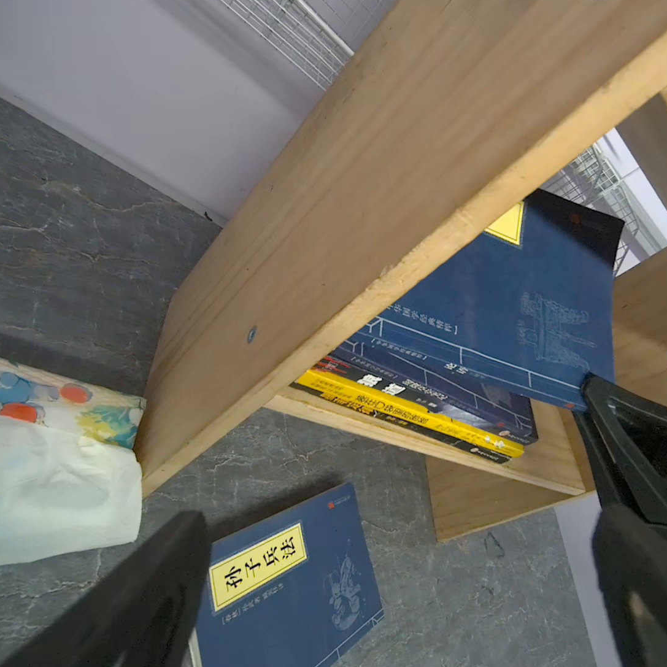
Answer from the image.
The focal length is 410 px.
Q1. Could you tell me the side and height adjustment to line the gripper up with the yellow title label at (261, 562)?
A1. 11.2 cm to the left, 26.3 cm down.

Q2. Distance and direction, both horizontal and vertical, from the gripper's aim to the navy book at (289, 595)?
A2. 8.8 cm to the left, 29.4 cm down.

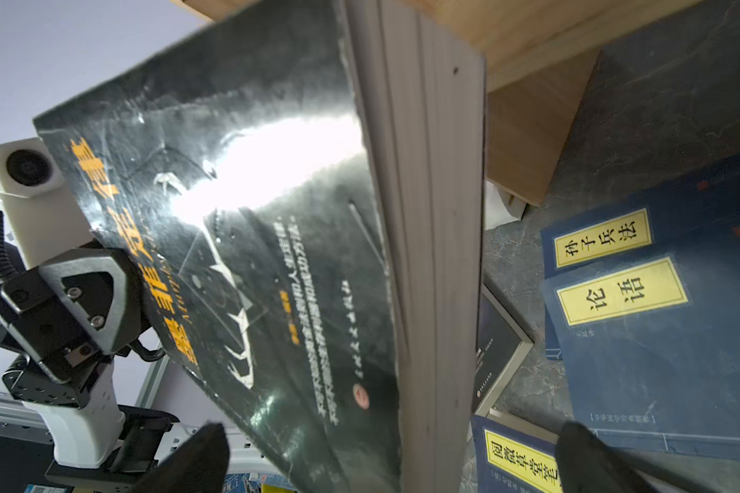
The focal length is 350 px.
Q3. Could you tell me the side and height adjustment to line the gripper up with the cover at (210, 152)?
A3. 4.9 cm to the left, 6.4 cm up.

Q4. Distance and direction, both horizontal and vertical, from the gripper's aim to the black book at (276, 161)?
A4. 2.6 cm to the left, 6.6 cm up.

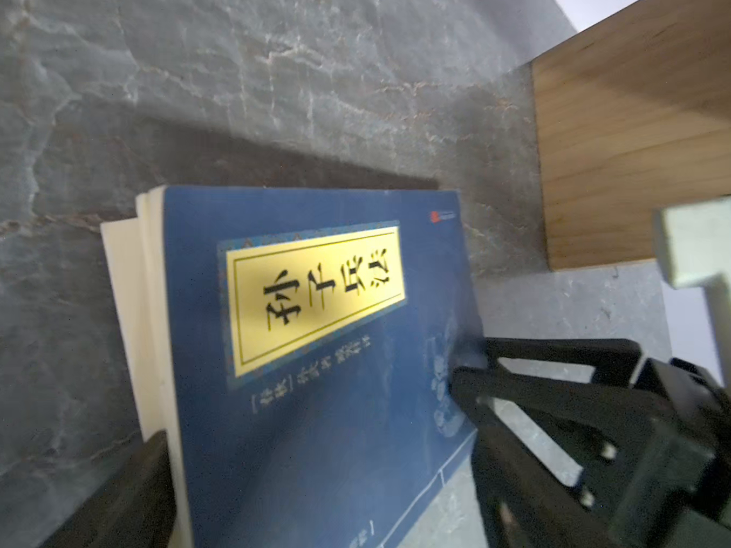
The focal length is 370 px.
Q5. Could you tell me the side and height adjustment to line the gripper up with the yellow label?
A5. 0.4 cm to the left, 2.4 cm up.

